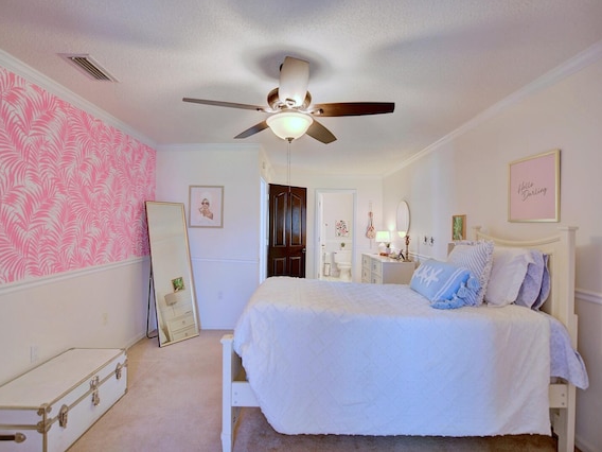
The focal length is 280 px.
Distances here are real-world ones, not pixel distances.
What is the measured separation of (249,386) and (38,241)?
1.85 m

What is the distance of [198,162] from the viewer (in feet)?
12.3

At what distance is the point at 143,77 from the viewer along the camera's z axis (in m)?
2.04

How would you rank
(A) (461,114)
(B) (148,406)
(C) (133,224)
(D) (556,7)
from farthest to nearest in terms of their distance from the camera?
(C) (133,224) > (A) (461,114) > (B) (148,406) > (D) (556,7)

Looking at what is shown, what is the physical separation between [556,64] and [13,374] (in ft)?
13.3

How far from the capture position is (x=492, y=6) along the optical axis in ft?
4.57

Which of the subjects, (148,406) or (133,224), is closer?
(148,406)

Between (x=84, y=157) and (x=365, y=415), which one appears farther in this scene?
(x=84, y=157)

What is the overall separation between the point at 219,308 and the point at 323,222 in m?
4.31

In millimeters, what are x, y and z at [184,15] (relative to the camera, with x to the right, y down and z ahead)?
(-600, -1082, 1442)

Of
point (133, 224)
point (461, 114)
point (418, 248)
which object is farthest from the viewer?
point (418, 248)

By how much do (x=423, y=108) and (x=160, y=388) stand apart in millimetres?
3286

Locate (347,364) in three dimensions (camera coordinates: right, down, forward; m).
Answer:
(0.26, 0.80, 1.65)

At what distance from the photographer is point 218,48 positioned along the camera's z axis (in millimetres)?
1702

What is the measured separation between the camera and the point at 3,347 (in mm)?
1752

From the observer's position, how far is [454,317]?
1705 millimetres

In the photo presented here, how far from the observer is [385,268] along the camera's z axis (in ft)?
13.7

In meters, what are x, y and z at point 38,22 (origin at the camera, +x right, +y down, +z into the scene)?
(-1.42, -1.10, 1.49)

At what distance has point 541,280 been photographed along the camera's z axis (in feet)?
6.15

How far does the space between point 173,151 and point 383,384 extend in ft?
11.7

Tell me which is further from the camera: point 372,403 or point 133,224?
point 133,224

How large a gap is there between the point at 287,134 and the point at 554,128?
1.83m

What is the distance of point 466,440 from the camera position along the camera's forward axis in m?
1.85
